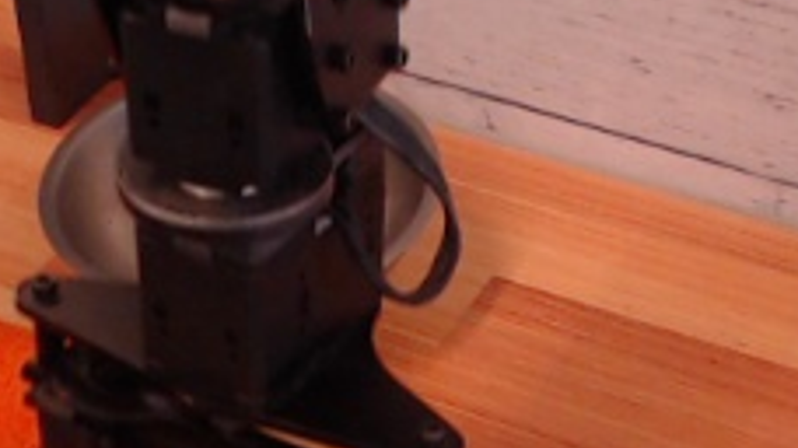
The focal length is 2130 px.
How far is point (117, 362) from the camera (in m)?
0.42
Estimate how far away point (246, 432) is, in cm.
43.2
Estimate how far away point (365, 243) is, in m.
0.42
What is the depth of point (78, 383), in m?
0.43
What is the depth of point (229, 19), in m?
0.36
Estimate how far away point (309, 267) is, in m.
0.40
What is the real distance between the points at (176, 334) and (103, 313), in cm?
3.1
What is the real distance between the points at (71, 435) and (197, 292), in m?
0.06
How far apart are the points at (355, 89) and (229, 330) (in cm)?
5.1
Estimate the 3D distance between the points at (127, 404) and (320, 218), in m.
0.07
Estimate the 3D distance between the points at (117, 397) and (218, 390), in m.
0.04
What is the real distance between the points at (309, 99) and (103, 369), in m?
0.09
